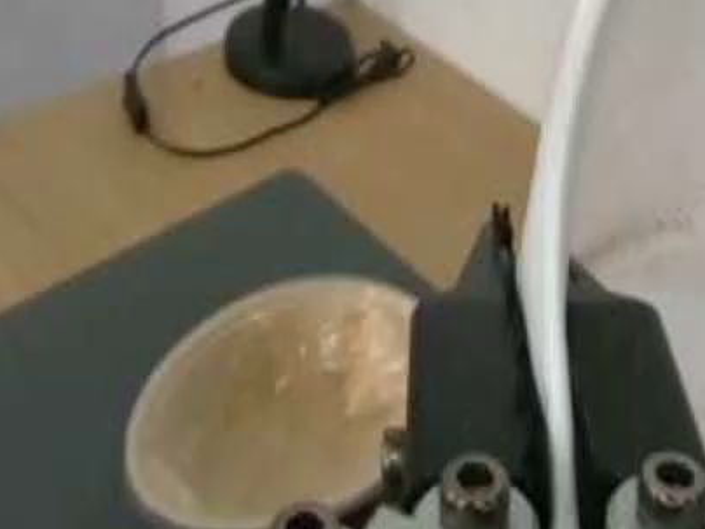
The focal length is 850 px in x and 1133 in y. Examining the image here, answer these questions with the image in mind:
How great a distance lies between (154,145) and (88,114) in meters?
0.08

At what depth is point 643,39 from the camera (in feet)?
0.56

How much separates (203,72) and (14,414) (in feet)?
1.36

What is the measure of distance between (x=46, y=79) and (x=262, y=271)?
75.1cm

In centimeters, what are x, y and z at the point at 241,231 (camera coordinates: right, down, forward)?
(-9.3, -2.1, 75.4)

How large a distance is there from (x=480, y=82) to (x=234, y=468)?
546mm

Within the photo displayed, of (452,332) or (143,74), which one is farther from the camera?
(143,74)

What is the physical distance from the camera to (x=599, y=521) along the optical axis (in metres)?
0.09

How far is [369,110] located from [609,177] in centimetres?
75.0

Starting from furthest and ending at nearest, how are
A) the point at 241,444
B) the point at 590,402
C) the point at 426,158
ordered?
the point at 426,158
the point at 241,444
the point at 590,402

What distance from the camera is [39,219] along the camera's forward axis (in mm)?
739

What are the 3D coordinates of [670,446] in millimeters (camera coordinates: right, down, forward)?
(37, 16, 95)

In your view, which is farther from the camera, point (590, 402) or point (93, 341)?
point (93, 341)

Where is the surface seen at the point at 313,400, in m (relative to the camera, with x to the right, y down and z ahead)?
(-0.025, 0.072, 0.601)

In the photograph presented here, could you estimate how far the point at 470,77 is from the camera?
98.5 centimetres

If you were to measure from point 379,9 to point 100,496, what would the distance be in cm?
67.2

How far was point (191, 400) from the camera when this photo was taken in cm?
55.2

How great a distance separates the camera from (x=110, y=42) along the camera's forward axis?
4.521ft

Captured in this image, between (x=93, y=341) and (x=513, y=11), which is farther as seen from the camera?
(x=513, y=11)

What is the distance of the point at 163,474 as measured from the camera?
504 mm

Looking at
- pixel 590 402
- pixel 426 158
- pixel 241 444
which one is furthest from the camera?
pixel 426 158

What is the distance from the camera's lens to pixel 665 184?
18.6 centimetres

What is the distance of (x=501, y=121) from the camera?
924mm
